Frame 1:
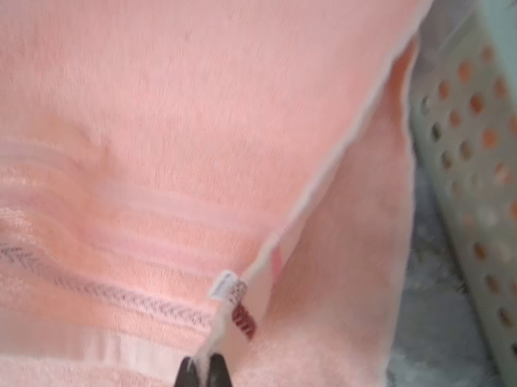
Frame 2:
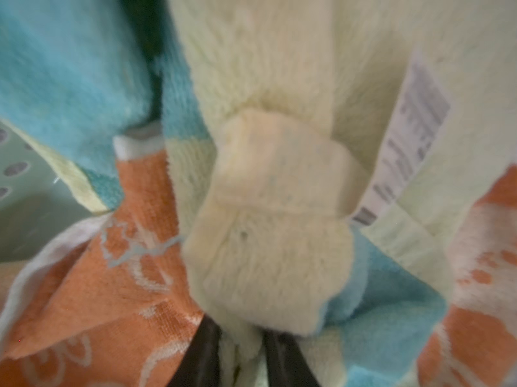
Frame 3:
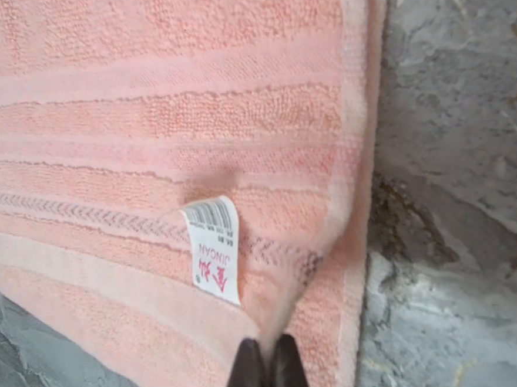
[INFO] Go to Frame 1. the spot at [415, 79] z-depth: 20.4 cm.
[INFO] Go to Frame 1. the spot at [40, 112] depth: 15.5 cm.
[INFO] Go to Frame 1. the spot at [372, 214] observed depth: 19.0 cm.
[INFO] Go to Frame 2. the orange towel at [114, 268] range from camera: 7.1 cm.
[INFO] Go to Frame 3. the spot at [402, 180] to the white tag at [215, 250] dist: 6.9 cm.
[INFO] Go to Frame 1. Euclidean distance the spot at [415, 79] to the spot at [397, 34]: 2.8 cm.
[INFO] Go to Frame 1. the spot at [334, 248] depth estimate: 18.4 cm.
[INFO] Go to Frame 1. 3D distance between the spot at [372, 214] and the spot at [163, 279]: 12.6 cm.
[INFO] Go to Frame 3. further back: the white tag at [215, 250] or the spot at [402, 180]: The white tag at [215, 250].
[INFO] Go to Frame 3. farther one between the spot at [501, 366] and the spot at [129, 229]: The spot at [129, 229].
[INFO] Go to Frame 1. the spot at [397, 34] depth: 20.5 cm.
